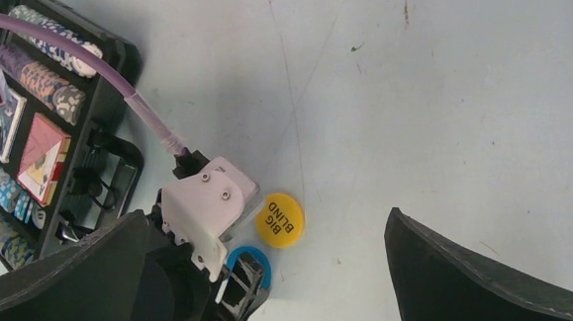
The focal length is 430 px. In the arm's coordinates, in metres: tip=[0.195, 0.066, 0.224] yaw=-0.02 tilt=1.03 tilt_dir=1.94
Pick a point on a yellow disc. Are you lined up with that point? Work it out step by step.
Yellow disc: pixel (281, 221)
Spot straight below the gripper: (416, 199)
Error right in the image ≈ -0.119 m
Error up in the image ≈ -0.022 m
Image right, in the arm's axes = (cos(yaw), sin(yaw)) = (cos(-0.02), sin(-0.02)) = (1.000, -0.020)
Image up, in the arm's axes = (-sin(yaw), cos(yaw)) = (0.020, 1.000)
Move = error right × image right + error up × image up = -0.119 × (1.000, -0.020) + (-0.022) × (0.020, 1.000) = (-0.119, -0.020) m
New position = tip + move = (0.195, 0.066) + (-0.119, -0.020) = (0.076, 0.046) m
Length of the move = √((-0.119)² + (-0.020)²) = 0.121 m
Lined up (within 0.02 m)? 0.121 ≥ 0.02, so no
